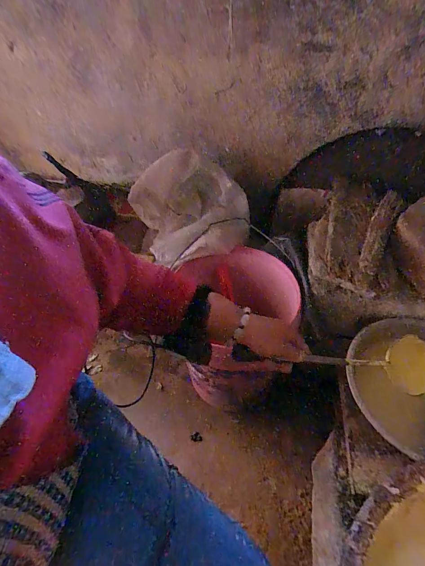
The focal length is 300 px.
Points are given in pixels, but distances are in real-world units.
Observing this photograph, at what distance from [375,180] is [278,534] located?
2.620 feet

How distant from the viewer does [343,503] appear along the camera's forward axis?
51.3 centimetres

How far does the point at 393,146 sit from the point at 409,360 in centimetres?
43.5

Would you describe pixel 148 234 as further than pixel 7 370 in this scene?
Yes

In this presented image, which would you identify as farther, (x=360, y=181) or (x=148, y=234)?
(x=148, y=234)

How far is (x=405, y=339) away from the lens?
2.076ft

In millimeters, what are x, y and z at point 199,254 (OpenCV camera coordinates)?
(-34, -72, 759)

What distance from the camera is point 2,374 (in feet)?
0.594

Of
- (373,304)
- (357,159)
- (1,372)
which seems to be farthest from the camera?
(373,304)

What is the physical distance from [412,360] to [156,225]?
69.0 cm

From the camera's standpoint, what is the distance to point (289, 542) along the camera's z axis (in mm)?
655

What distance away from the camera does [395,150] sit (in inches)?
21.58

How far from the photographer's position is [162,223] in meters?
0.827

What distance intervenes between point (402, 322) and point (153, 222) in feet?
2.131

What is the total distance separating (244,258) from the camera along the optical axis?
2.536 feet

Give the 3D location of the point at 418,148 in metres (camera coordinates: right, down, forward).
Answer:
(0.373, -0.245, 0.541)

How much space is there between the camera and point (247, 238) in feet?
2.619

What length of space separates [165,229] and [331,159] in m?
0.436

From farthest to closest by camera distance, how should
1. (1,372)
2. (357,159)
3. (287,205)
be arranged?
(287,205) > (357,159) > (1,372)

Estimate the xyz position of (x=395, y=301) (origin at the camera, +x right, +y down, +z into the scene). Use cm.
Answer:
(38.4, 3.9, 62.7)

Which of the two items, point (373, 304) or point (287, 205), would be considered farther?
point (287, 205)

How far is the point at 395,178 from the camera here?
1.945ft

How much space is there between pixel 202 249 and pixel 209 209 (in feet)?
0.463
